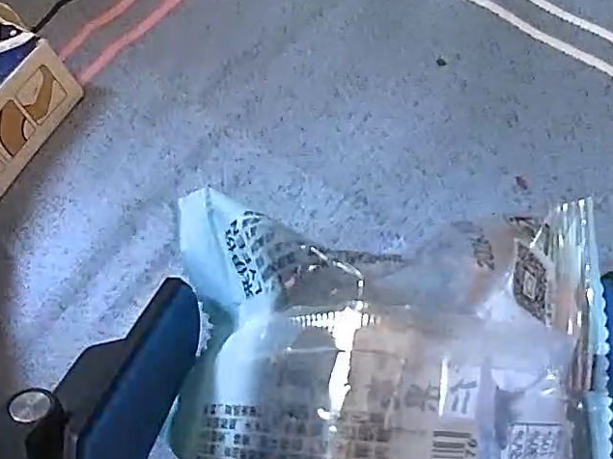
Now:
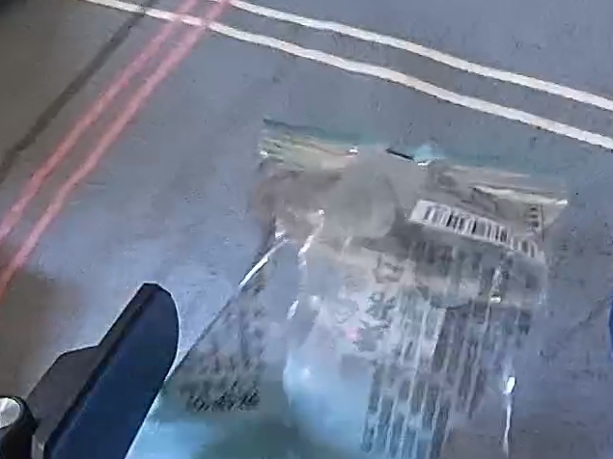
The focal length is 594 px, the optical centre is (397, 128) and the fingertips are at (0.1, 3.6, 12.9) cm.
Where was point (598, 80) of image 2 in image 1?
out of view
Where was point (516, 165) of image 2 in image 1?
[588, 108]
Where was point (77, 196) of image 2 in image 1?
[128, 55]
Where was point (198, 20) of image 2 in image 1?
out of view
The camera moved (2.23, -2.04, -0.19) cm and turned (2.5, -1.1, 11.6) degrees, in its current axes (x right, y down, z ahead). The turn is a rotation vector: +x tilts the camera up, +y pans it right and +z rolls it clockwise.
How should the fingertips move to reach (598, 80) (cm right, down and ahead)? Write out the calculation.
In image 1: out of view, so can't triangulate
Depth by eye: about 17.3 cm
Right of the camera: about 6.1 cm
Down from the camera: about -1.4 cm
From the fingertips = (right, down, depth) - fingertips = (6.1, -1.4, 17.3) - (0.1, 3.6, 12.9) = (6.0, -5.0, 4.4) cm
Is that point where the fingertips would close? no
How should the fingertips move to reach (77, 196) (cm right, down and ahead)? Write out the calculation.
In image 1: (128, 55)
Lens distortion: too large to triangulate
Depth by eye: about 17.2 cm
Right of the camera: about -10.4 cm
Down from the camera: about 2.2 cm
From the fingertips = (right, down, depth) - fingertips = (-10.4, 2.2, 17.2) - (0.1, 3.6, 12.9) = (-10.5, -1.4, 4.3) cm
Is that point where the fingertips would close? no
